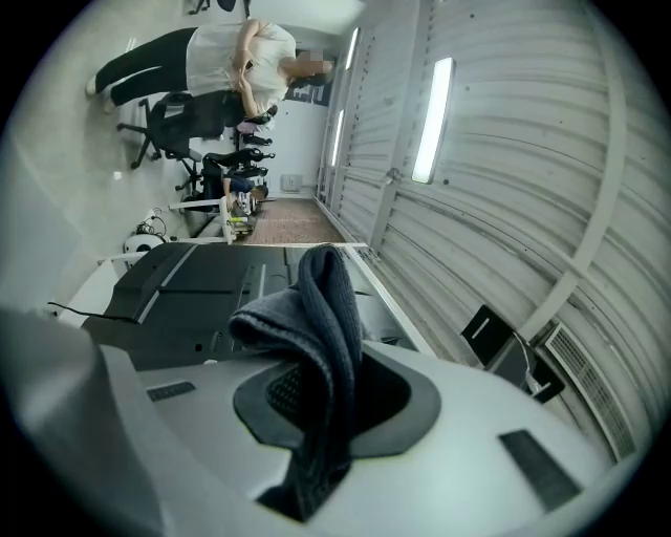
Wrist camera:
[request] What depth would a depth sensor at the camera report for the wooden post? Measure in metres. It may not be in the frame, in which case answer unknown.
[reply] unknown
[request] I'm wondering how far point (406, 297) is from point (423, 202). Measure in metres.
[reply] As the crow flies, point (423, 202) to point (406, 297) is 1.08 m.
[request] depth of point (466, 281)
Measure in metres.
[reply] The camera sees point (466, 281) at a depth of 1.18 m.
